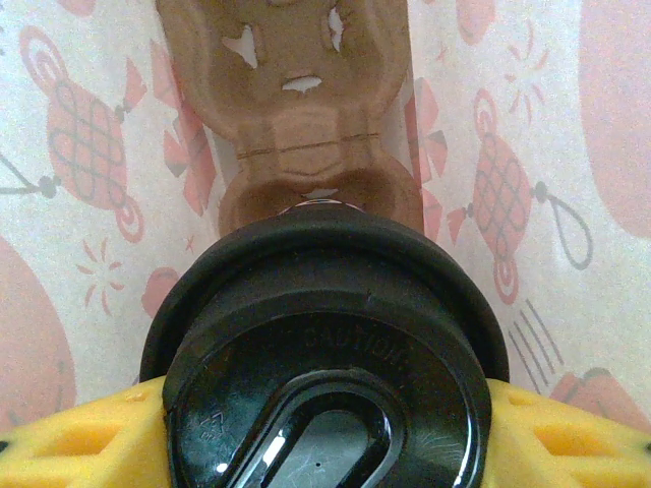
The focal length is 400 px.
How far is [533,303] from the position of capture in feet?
0.36

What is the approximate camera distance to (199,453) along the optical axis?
0.08 m

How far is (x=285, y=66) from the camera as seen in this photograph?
0.20 meters

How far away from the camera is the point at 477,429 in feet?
0.26

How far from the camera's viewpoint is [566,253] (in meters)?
0.09

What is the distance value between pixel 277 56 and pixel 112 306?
0.14 metres

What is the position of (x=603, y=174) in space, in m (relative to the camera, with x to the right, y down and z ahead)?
(0.056, -0.015, 0.080)

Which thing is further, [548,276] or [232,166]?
[232,166]

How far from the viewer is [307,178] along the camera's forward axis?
202 mm

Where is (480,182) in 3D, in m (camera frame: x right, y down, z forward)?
(0.053, -0.022, 0.137)

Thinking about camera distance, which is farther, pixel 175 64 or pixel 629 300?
pixel 175 64

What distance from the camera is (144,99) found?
0.497ft

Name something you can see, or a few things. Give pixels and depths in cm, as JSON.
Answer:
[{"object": "brown cardboard carrier", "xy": [305, 112], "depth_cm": 19.3}]

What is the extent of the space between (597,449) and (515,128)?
0.08 meters

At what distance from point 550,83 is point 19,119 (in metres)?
0.12

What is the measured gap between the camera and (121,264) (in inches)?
5.01

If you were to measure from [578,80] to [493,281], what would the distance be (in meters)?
0.07

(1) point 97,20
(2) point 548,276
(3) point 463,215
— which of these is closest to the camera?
(2) point 548,276
